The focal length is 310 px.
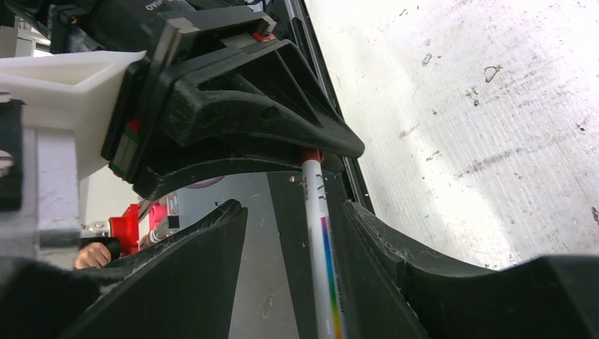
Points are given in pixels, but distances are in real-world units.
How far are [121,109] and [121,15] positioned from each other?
41mm

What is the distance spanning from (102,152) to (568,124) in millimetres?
272

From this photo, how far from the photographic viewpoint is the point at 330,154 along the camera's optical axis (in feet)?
0.618

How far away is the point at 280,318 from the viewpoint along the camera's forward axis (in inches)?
16.27

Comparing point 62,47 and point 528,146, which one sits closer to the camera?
point 62,47

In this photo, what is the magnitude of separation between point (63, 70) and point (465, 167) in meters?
0.263

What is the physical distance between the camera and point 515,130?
22.4 centimetres

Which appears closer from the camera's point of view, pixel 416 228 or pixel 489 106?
pixel 489 106

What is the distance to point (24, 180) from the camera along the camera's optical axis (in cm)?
7.4

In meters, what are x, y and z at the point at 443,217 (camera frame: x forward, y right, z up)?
(0.260, 0.125, -0.041)

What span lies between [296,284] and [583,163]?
0.311 m

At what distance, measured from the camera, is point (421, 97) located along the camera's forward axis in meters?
0.284

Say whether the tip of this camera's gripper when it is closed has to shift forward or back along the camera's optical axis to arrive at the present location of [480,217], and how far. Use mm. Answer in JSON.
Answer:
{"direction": "forward", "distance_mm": 88}

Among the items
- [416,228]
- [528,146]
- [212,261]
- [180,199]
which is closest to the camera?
[212,261]

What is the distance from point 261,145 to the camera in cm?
16.2

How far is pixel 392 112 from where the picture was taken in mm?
307

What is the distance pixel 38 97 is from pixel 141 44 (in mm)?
46

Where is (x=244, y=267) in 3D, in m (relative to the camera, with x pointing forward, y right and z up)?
(0.494, -0.086, -0.159)

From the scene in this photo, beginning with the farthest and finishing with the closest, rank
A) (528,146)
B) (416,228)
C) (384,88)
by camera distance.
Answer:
(384,88), (416,228), (528,146)

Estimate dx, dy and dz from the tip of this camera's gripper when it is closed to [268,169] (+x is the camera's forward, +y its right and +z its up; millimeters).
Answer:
(22, -13, 18)

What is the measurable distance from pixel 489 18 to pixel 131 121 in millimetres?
273

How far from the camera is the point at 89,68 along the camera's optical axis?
9.2 cm

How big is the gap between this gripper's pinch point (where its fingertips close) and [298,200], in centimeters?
25.5

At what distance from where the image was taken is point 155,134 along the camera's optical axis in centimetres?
11.4

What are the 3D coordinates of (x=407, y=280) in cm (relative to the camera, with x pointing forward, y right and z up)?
(6.2, 2.2, -2.3)

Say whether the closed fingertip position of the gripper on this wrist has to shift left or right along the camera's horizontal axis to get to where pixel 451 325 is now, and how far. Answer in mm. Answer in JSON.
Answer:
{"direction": "right", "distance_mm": 29}
